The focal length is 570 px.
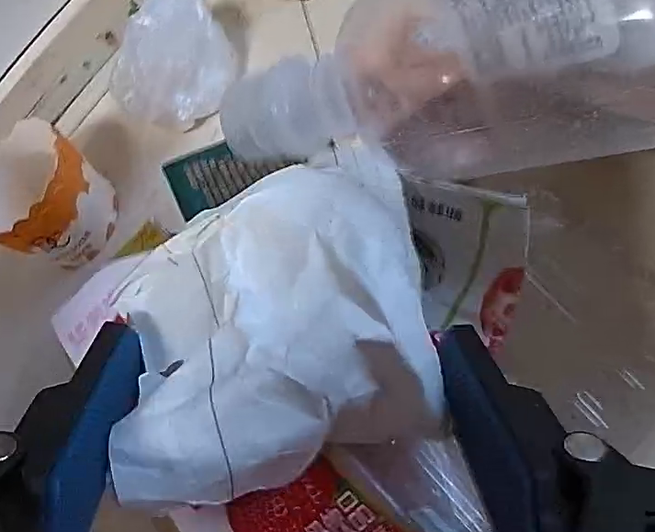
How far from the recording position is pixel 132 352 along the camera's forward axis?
0.353ft

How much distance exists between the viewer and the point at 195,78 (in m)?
0.236

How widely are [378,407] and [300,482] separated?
0.073ft

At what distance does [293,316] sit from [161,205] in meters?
0.142

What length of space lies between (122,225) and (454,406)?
175 millimetres

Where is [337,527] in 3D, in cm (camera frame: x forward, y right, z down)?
(10.3, 0.3, 5.1)

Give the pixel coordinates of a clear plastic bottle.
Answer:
(520, 54)

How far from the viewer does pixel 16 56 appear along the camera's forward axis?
0.868ft

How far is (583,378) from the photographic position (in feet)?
0.505

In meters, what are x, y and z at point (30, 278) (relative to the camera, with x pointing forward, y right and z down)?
(0.237, -0.137, 0.009)

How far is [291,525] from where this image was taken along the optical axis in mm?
105

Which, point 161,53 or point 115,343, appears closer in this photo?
point 115,343

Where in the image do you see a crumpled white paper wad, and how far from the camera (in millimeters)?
[290, 330], 101 millimeters

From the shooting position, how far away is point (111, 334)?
0.106 metres

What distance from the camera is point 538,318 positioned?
16.4 cm

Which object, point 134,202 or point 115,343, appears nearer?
point 115,343

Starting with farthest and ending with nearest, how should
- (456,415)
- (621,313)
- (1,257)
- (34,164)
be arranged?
(1,257) → (34,164) → (621,313) → (456,415)

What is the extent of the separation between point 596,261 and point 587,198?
0.022 meters

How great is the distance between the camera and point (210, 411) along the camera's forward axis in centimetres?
9.7
